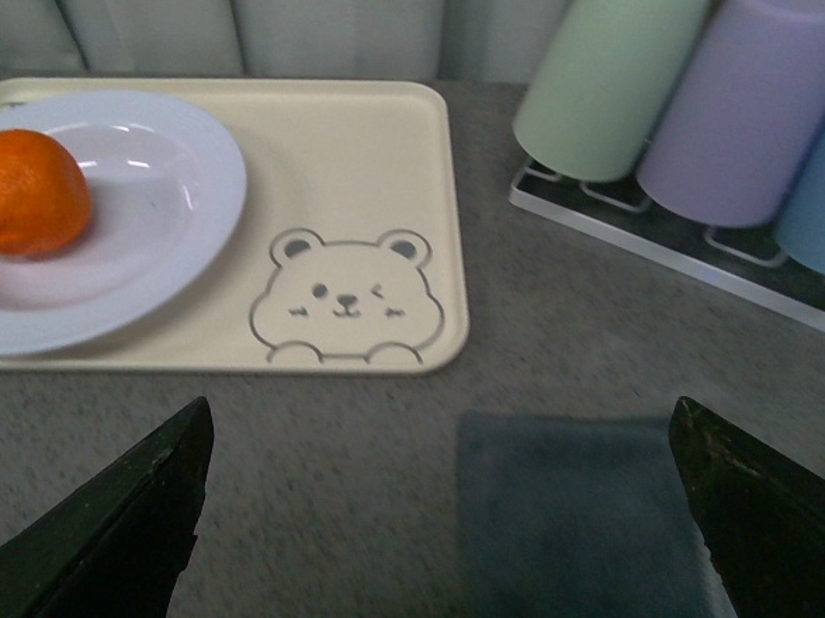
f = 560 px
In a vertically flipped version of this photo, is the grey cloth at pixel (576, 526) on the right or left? right
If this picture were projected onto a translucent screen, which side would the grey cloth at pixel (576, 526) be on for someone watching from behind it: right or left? left
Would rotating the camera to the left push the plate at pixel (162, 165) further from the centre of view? no
